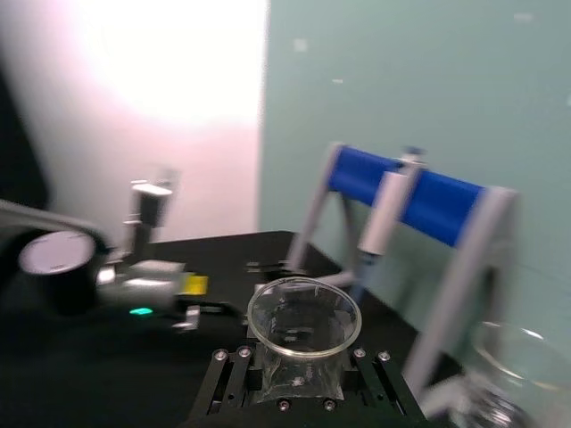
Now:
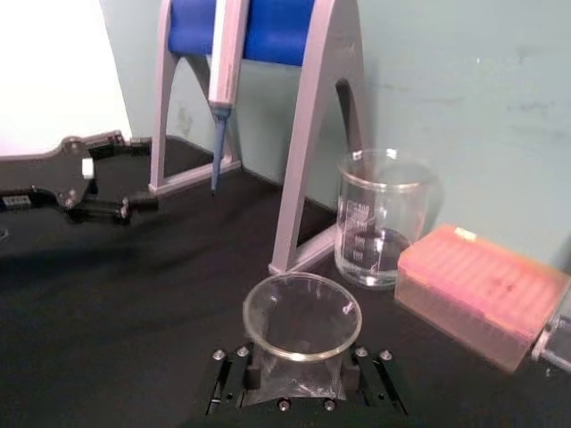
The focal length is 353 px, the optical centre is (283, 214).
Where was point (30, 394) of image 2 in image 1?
out of view
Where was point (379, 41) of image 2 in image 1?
[527, 228]
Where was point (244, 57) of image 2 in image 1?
[400, 220]
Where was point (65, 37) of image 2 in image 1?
[230, 137]
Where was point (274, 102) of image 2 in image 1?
[406, 241]
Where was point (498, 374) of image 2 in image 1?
out of view
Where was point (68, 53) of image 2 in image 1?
[228, 149]
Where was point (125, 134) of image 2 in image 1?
[252, 216]
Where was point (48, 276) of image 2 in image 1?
[200, 360]
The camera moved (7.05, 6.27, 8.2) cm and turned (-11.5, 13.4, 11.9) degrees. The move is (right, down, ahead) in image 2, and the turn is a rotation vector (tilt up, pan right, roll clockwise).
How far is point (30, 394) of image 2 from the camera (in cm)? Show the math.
In image 1: out of view, so can't triangulate
Depth ≈ 26.1 cm
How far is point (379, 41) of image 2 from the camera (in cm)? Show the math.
In image 1: (527, 228)
Lens distortion: small
Corrected for the turn = (527, 228) rotated by (11.5, -13.4, -11.9) degrees = (416, 121)
Shift in y = 121 - 41 = 80 px
Pixels from centre = 121 - 214 = -93 px
Depth = (focal length × move down - pixels from centre × move ahead) / shift = (353 × 6.27 - (-93) × 8.2) / 80 = (2213.31 - (-762.6)) / 80 = 2975.91 / 80 = 37.2 cm
